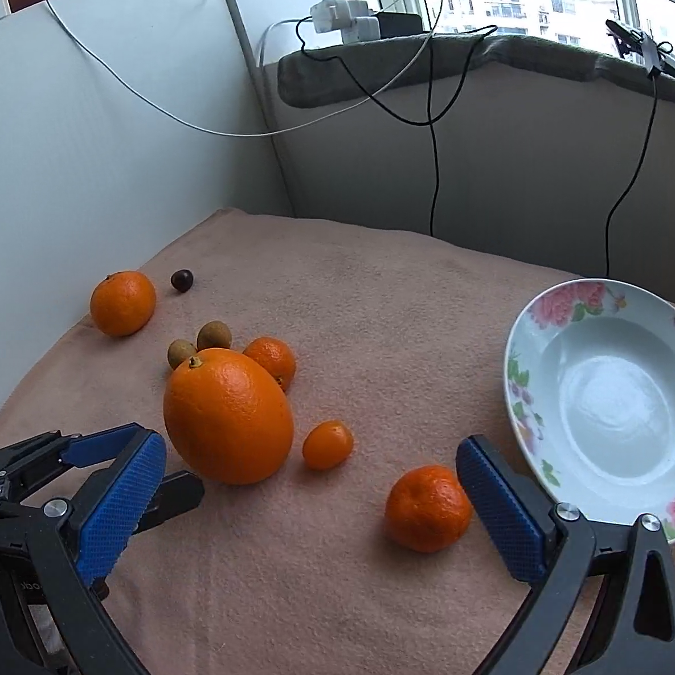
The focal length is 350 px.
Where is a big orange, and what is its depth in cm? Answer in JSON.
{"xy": [228, 423], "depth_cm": 15.0}
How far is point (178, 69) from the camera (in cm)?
33.4
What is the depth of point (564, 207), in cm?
30.6
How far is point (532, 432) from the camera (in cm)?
14.0
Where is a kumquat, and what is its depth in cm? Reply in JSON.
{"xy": [328, 443], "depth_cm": 17.6}
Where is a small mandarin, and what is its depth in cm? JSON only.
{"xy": [428, 508], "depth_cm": 12.7}
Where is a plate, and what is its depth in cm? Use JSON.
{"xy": [529, 375], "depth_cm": 16.5}
